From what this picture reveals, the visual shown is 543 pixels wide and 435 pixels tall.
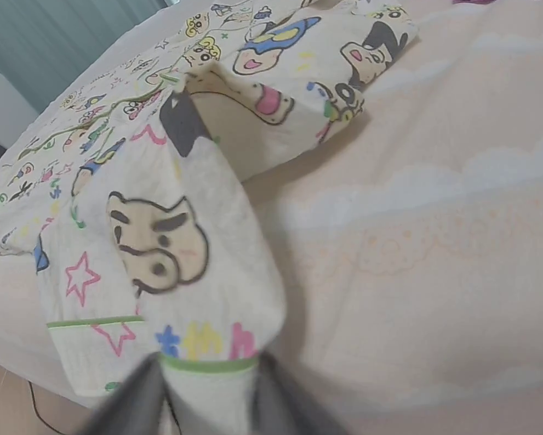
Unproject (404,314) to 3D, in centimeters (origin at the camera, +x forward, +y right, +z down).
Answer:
(8.0, 4.0, 2.8)

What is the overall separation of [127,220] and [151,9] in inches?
71.93

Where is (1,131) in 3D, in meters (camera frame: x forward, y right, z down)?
(1.455, -2.003, -0.655)

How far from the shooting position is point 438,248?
0.08 m

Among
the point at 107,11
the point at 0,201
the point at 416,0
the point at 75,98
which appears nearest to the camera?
the point at 416,0

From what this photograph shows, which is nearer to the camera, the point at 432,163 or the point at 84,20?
the point at 432,163

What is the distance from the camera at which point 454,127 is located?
101 millimetres

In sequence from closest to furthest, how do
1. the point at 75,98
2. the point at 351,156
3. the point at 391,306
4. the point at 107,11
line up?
1. the point at 391,306
2. the point at 351,156
3. the point at 75,98
4. the point at 107,11

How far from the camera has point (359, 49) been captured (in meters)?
0.13

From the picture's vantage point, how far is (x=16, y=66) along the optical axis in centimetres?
140.5

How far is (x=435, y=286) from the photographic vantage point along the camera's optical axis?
0.08 metres

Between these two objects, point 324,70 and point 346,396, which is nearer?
point 346,396

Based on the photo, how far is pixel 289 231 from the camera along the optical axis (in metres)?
0.10

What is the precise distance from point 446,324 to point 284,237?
0.06m

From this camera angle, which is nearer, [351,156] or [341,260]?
[341,260]

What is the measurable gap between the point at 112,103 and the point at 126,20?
64.56 inches

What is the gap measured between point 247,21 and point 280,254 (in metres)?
0.31

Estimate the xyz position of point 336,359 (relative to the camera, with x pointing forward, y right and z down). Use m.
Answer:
(0.081, 0.021, 0.042)

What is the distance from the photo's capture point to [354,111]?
0.12 metres

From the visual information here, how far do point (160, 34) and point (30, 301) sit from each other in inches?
24.22

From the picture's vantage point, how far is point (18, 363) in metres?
0.19

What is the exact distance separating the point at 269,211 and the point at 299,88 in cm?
5.1

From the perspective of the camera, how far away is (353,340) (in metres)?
0.08
